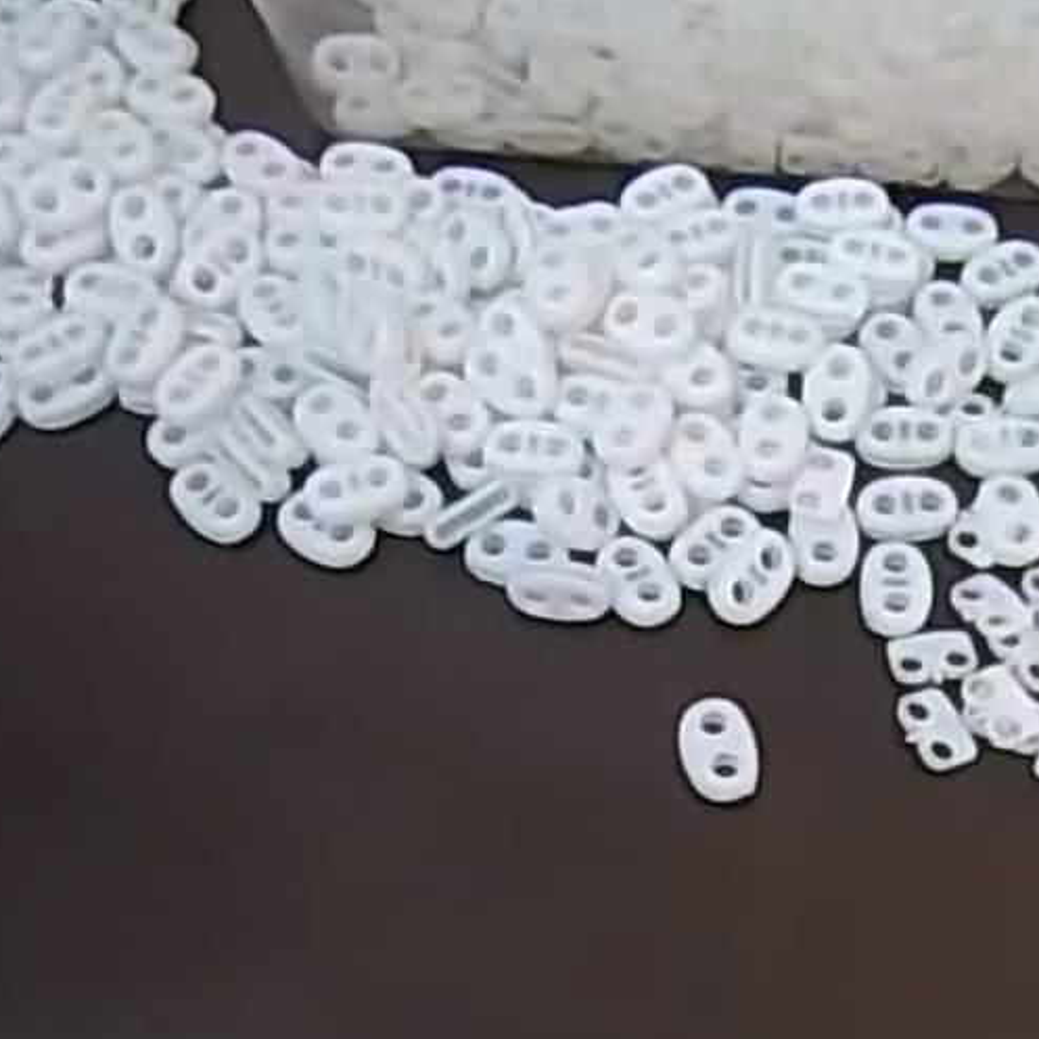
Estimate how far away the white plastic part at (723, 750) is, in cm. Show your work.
Opposite edges: (716, 696), (716, 806)
Actual size ≈ 2.3 cm
Size in pixels = 806 - 696 = 110 px
Focal length ≈ 1630 px
Distance = focal length * actual size / size in pixels = 1630 * 2.3 / 110 = 34.1 cm
